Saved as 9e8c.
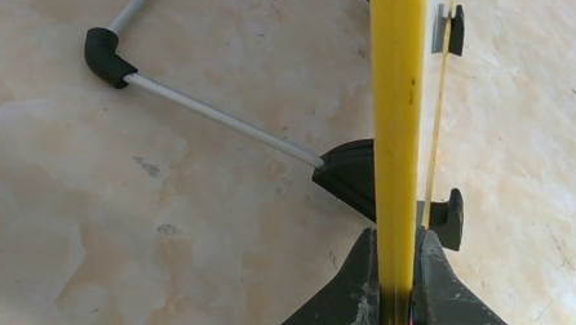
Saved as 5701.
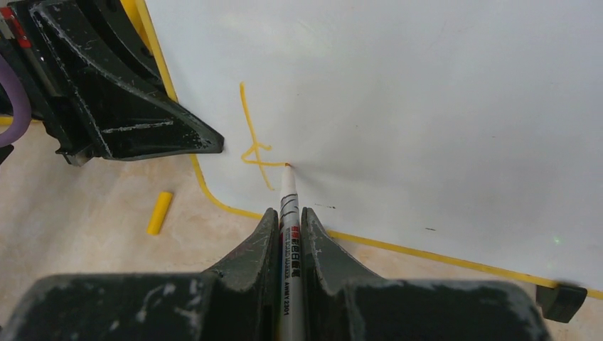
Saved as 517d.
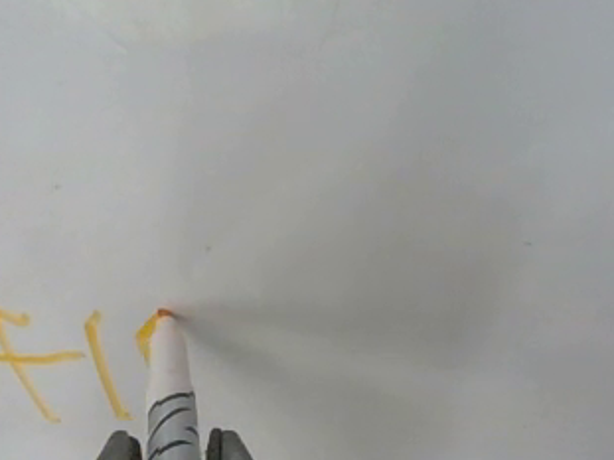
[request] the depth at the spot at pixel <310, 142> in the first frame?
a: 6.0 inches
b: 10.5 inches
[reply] b
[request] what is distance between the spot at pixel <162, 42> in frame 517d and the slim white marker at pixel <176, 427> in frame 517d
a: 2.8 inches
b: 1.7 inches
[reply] a
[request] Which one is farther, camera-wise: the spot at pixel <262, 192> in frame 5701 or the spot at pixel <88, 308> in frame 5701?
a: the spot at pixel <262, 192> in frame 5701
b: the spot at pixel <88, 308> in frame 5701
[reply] a
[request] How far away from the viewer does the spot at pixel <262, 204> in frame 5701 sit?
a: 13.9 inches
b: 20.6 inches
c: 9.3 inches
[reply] c
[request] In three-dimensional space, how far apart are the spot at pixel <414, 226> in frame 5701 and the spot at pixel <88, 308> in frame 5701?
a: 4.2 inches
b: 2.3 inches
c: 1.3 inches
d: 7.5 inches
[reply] d
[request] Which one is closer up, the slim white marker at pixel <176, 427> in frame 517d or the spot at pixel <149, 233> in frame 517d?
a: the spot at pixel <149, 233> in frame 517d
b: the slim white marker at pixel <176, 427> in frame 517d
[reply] b
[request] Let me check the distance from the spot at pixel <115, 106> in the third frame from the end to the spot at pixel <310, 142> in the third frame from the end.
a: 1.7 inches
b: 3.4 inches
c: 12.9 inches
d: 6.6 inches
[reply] b
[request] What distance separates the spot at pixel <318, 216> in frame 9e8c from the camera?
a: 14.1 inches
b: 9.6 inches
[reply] b
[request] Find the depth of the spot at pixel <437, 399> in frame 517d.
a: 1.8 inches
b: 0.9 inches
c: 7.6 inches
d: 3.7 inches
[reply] c
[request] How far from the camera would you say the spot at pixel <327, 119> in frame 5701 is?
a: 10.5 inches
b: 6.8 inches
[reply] b
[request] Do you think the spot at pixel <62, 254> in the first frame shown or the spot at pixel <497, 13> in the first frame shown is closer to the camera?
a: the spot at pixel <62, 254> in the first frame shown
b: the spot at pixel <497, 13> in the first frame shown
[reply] a
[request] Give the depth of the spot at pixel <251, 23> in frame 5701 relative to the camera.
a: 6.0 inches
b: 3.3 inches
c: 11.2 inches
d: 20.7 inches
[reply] a
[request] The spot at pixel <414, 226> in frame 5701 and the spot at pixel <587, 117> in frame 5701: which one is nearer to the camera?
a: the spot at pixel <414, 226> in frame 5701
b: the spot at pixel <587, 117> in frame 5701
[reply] b
